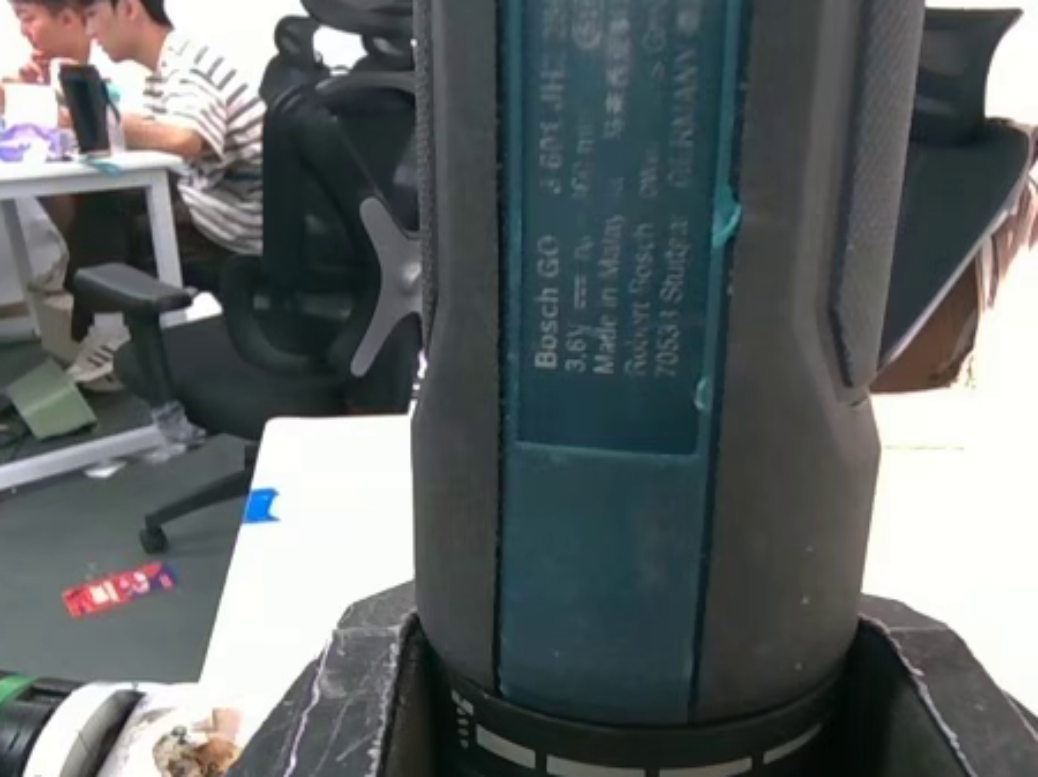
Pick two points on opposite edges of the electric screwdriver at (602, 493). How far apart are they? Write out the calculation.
Actual span ≈ 3.4 cm
Endpoints: (415, 492), (870, 496)
Span in the image = √((870 - 415)² + (496 - 492)²) = 455 px
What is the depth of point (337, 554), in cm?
48.5
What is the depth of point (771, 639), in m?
0.067
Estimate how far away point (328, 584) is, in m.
0.460
